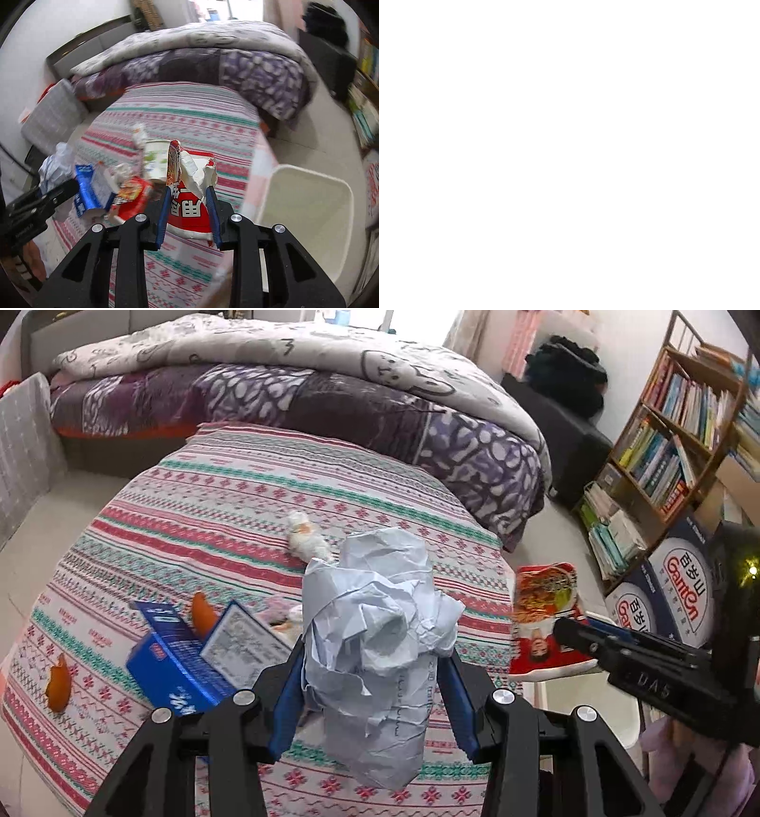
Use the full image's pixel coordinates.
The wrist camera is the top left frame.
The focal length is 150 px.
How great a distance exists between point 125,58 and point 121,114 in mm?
508

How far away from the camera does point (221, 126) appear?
318 millimetres

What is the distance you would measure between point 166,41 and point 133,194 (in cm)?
64.0

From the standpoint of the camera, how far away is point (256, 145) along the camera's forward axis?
0.27 m

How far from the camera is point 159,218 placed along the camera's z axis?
3.07 inches

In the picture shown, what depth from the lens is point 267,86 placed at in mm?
356

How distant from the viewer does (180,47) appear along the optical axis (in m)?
0.49

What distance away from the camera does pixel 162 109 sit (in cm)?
39.2

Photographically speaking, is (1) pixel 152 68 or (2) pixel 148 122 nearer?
(2) pixel 148 122

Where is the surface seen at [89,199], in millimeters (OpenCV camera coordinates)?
(-206, 92, 239)

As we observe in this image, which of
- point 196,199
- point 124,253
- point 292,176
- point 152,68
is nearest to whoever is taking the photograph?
point 124,253

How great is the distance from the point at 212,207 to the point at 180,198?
0.093 ft

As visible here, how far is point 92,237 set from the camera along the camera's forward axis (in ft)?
0.17

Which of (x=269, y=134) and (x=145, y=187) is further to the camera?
(x=269, y=134)

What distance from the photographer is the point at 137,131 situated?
33.3 centimetres

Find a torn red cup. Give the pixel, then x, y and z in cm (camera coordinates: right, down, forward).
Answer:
(189,202), at (0.0, 3.5, 10.7)

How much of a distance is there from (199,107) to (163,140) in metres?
0.15

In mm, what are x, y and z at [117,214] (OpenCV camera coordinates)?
(-117, 97, 203)
